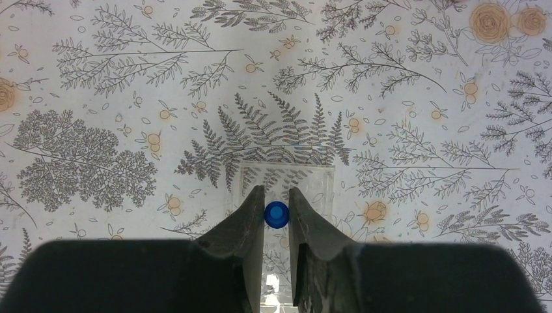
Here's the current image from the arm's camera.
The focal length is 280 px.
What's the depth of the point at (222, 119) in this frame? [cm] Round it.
25 centimetres or so.

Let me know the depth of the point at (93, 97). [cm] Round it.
It's roughly 25 centimetres from the lens.

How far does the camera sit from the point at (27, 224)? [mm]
It's 247 millimetres away.

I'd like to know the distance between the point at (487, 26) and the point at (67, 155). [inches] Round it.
Roughly 16 inches.

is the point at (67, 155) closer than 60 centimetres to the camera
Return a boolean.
True

